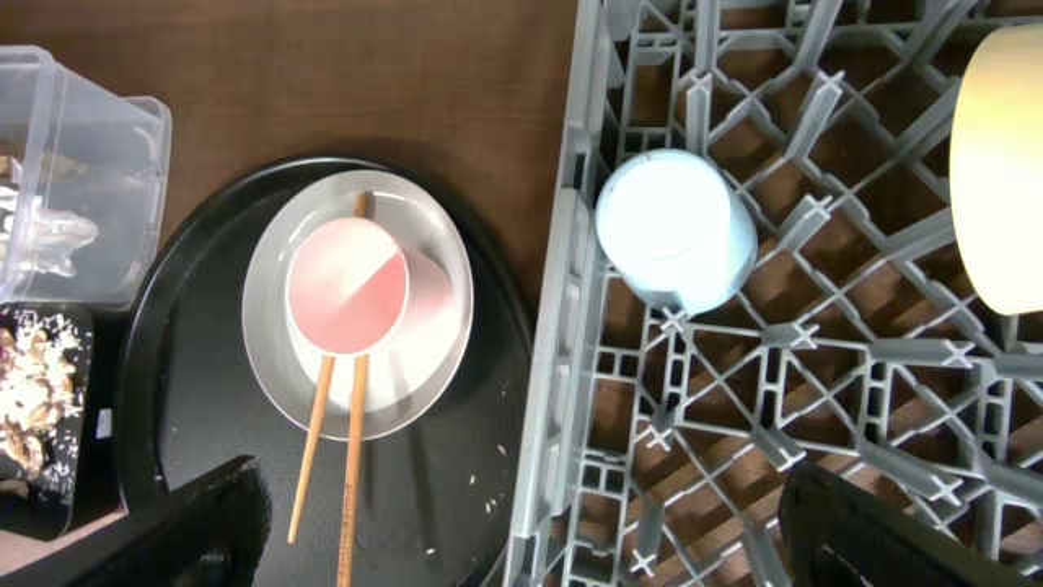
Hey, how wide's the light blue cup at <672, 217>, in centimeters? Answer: about 5.7 centimeters
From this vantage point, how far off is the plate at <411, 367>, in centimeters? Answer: about 36.5 centimeters
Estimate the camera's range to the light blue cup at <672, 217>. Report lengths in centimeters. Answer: about 22.1 centimeters
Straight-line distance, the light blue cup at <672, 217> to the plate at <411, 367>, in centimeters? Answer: about 21.6 centimeters
